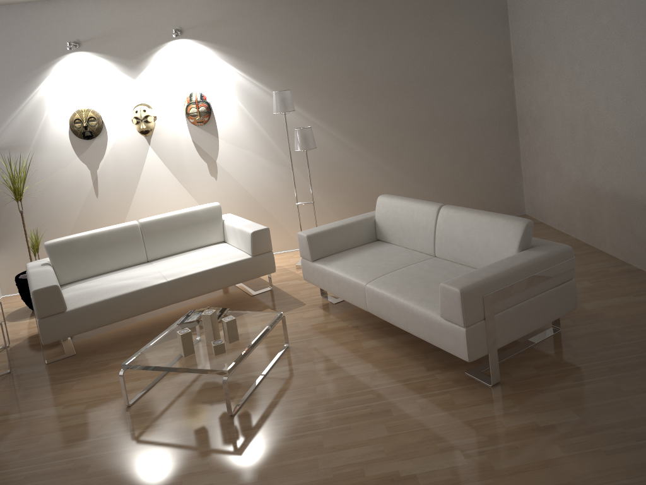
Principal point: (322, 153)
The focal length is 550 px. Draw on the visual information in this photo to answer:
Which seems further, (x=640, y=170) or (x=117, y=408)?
(x=640, y=170)

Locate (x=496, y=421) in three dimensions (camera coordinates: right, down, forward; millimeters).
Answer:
(824, 1267, 2618)

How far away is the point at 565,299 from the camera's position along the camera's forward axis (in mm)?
3177

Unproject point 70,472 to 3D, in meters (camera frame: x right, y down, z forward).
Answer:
(-1.22, 1.53, 2.66)

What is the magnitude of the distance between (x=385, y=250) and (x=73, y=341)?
97.3 inches

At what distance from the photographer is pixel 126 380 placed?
11.5 feet

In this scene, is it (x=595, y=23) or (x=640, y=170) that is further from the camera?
(x=595, y=23)

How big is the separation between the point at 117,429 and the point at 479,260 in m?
2.29

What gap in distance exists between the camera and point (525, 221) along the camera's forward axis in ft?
10.6

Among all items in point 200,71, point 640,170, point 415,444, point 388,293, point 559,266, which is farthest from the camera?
point 200,71

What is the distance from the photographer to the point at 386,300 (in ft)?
11.0

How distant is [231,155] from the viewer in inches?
220

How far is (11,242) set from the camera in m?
5.48

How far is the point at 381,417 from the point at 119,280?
7.87ft

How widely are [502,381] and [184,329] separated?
178cm

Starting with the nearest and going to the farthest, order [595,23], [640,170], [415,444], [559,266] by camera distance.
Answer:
[415,444] < [559,266] < [640,170] < [595,23]

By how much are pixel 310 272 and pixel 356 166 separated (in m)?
1.79

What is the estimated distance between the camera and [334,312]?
4.09 m

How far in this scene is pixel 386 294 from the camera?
3356 millimetres

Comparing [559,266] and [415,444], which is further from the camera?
[559,266]

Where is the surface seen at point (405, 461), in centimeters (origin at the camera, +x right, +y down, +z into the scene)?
(36, 135, 243)

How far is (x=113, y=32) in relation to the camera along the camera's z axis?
211 inches

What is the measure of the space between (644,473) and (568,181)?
124 inches
